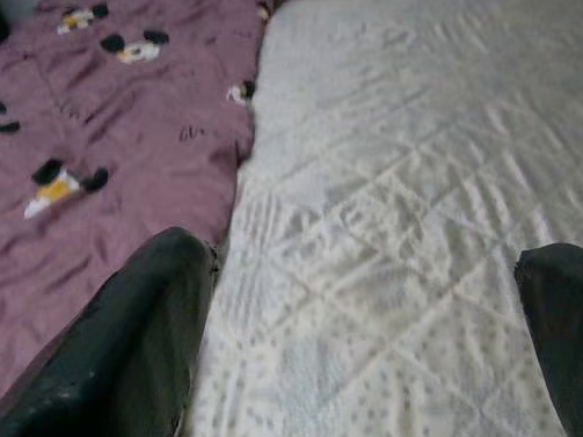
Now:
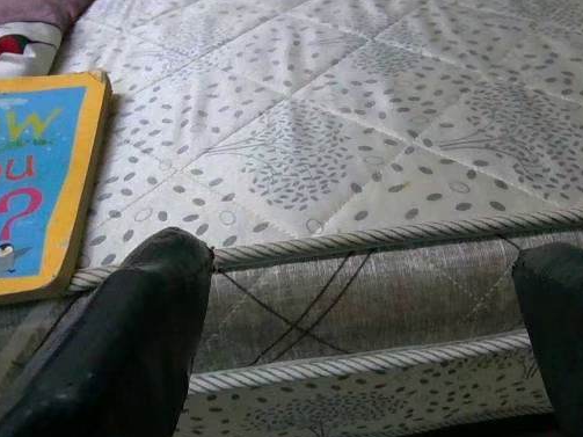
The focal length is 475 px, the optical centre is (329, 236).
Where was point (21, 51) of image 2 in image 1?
hidden
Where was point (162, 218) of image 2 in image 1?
out of view
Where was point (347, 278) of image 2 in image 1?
out of view
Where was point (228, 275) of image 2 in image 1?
out of view
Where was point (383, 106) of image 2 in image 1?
out of view
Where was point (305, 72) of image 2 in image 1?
out of view
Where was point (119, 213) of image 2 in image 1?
out of view
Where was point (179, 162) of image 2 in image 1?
out of view
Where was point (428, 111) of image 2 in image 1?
out of view
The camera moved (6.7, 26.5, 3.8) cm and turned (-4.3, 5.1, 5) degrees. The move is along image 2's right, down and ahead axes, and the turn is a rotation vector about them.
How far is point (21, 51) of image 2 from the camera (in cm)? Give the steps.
Same point in image 1: hidden, so can't triangulate
Depth by eye ≈ 34.2 cm
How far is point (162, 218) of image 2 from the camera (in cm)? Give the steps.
Same point in image 1: out of view, so can't triangulate
Depth by eye ≈ 25.8 cm
